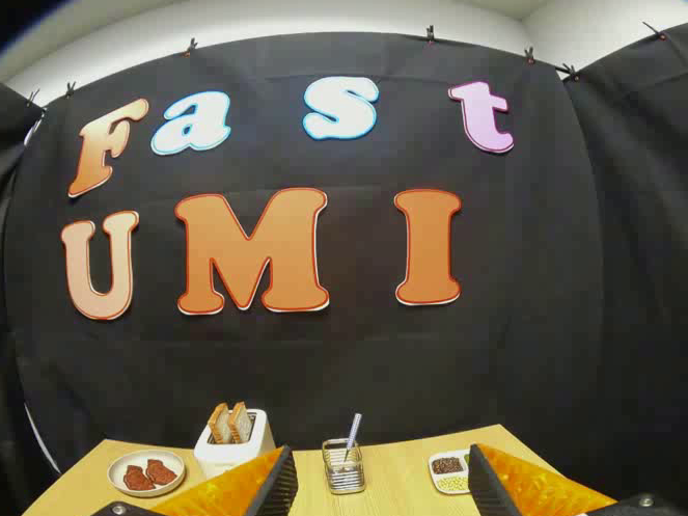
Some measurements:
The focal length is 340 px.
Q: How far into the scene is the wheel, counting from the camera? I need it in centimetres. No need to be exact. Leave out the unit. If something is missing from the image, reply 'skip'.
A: skip
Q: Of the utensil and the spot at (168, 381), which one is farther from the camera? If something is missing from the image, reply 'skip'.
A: spot at (168, 381)
